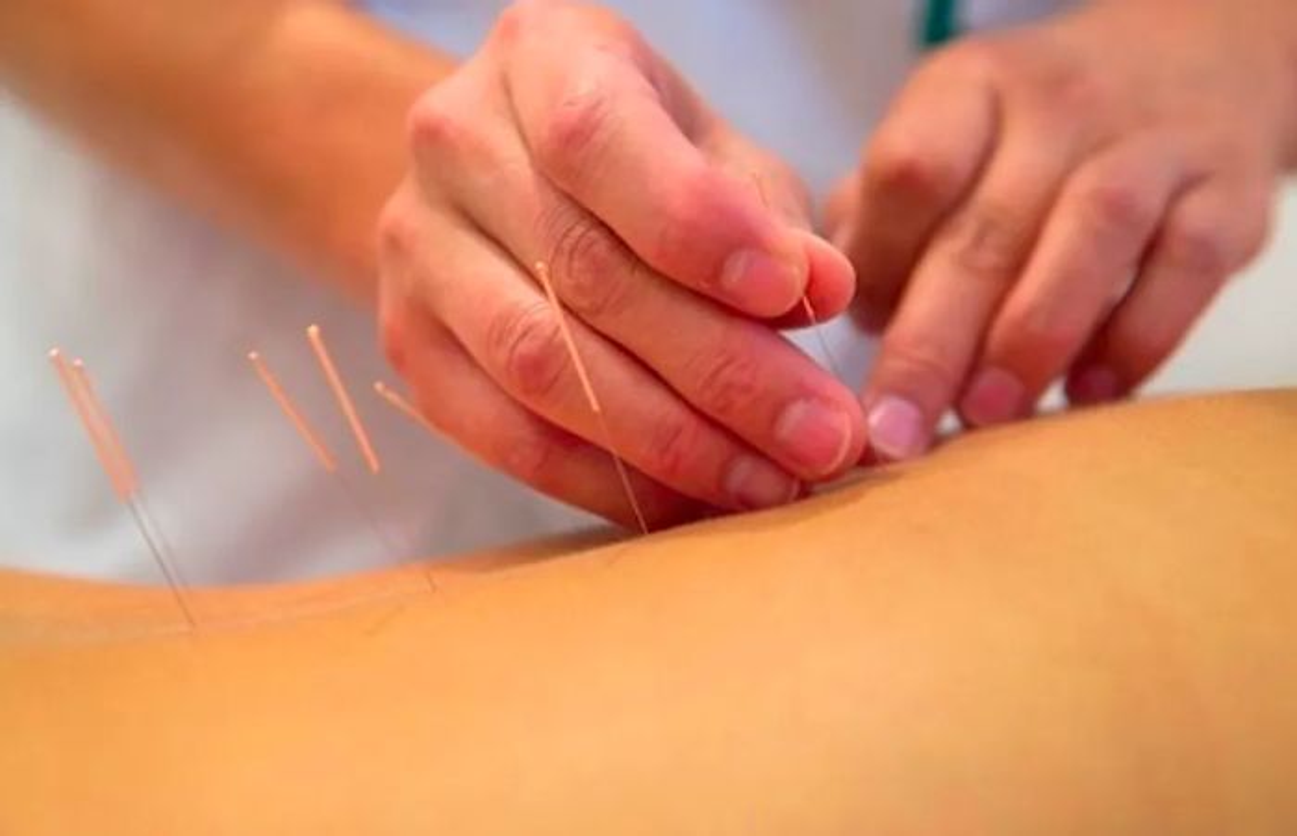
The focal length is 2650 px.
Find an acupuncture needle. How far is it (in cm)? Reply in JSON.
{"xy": [121, 469], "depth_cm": 42.9}
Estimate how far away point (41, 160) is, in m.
0.51
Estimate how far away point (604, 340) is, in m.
0.37
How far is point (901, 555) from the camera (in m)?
0.31
